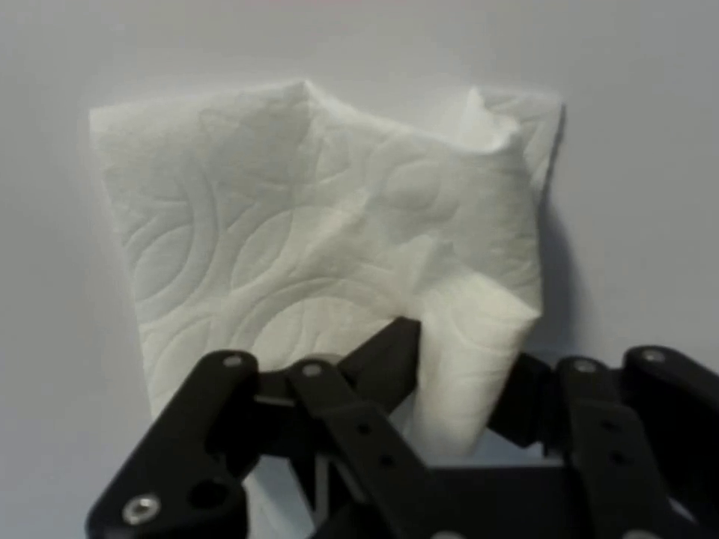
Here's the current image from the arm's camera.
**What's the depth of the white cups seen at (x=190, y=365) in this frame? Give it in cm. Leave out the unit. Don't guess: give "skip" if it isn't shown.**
skip

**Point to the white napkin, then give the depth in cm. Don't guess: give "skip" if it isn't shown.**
(x=302, y=209), 13.8 cm

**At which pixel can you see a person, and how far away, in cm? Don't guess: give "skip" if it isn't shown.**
skip

